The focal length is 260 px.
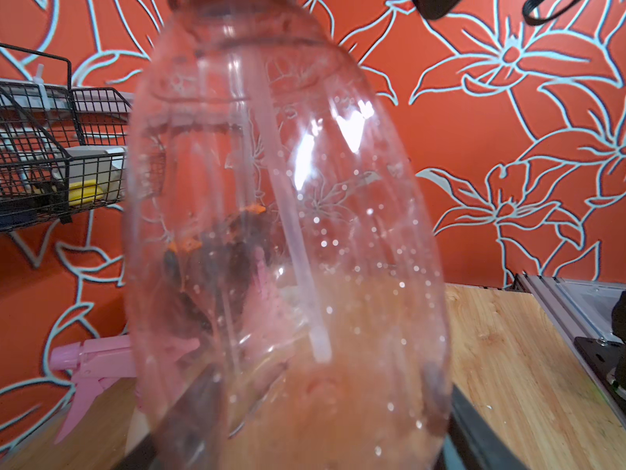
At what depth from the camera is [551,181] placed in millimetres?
537

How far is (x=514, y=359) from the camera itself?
40.0 cm

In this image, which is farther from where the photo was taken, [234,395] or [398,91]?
[398,91]

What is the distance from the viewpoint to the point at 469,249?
646mm

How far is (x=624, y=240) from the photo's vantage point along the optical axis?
0.524 meters

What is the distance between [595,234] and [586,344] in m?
0.276

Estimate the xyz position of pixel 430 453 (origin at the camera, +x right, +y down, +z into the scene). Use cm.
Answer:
(3.3, 5.8, 7.4)

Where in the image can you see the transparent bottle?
[375,265]

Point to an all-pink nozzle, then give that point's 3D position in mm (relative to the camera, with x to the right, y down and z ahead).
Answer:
(85, 363), at (-160, 84, 198)

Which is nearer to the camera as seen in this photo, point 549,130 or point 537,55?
point 537,55

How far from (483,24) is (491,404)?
62.7cm

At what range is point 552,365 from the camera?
0.385 m

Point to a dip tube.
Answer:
[297, 265]

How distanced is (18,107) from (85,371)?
1.019 ft

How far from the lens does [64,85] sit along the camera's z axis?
372mm

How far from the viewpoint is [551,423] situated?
1.027 ft

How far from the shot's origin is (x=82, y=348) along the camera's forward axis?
19.9cm

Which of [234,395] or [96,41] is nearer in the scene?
[234,395]

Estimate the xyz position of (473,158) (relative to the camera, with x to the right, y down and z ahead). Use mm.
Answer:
(368, -165, 576)

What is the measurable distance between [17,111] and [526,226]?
89.5cm
